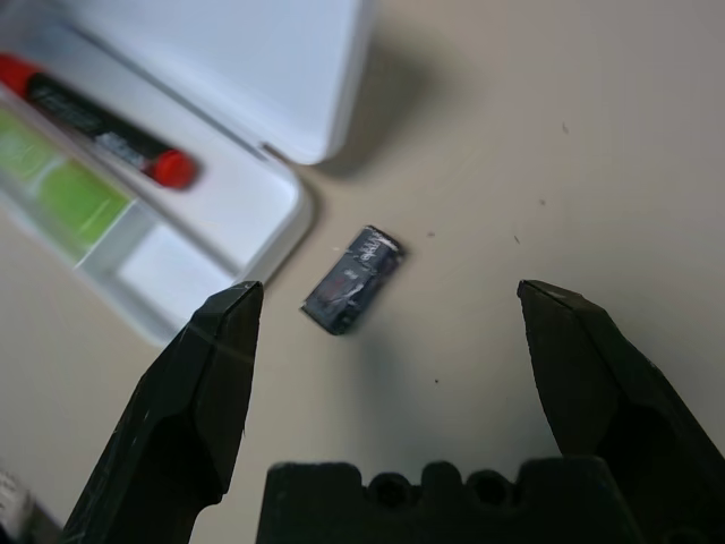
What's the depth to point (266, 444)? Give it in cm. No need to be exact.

Its depth is about 17 cm.

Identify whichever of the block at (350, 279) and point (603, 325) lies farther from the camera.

The farther one is the block at (350, 279).

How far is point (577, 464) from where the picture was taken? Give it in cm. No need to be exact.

6 cm, roughly.

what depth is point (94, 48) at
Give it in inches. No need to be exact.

I'd say 9 in.

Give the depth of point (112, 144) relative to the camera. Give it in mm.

Estimated at 199 mm.

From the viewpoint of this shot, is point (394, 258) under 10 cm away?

no

